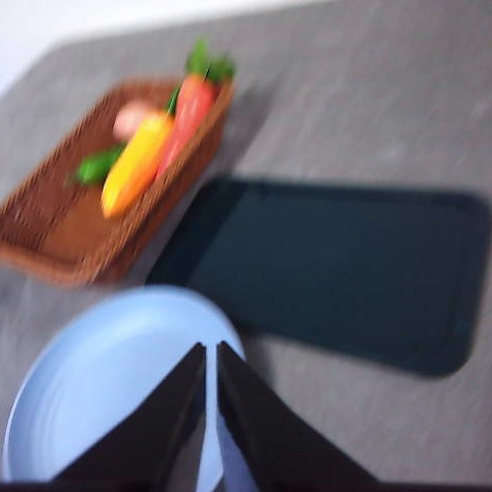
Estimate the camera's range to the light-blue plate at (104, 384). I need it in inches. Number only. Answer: 15.2
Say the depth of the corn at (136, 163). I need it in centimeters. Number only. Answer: 48.1
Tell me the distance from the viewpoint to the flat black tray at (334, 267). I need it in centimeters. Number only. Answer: 37.2
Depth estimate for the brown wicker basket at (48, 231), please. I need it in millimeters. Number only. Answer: 531
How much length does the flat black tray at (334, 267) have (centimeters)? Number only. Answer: 27.2
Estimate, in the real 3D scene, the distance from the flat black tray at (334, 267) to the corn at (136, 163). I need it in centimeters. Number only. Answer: 23.1
